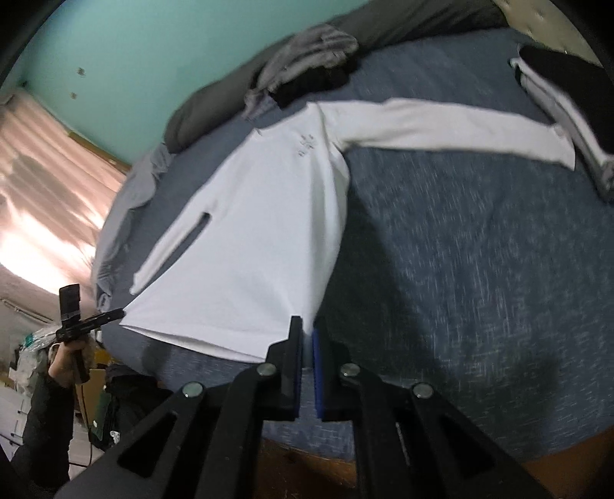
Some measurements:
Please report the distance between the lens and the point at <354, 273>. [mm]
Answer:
301 millimeters
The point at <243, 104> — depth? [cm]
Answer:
85.5 centimeters
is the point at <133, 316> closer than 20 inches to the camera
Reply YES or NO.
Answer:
YES
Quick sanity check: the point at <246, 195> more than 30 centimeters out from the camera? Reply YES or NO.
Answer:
YES
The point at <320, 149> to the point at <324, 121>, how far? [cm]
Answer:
12.5 centimeters
